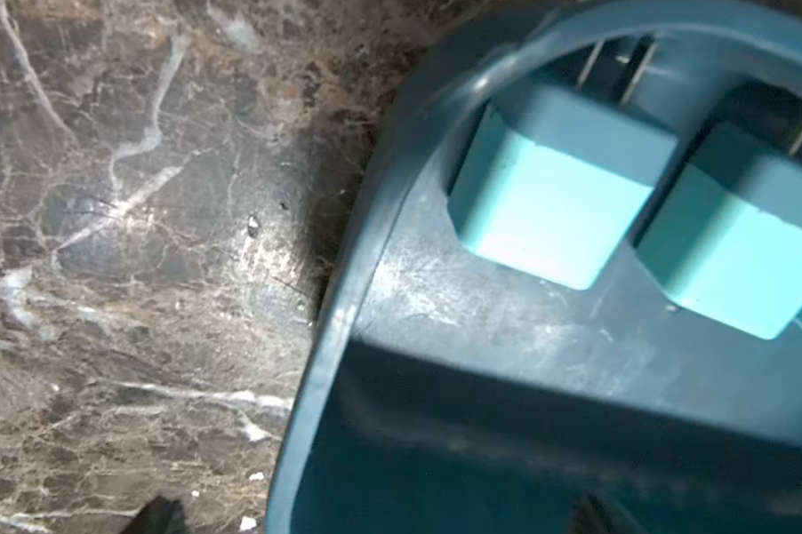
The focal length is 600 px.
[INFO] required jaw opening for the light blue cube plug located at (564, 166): 44 mm
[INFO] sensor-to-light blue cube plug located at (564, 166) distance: 141 mm
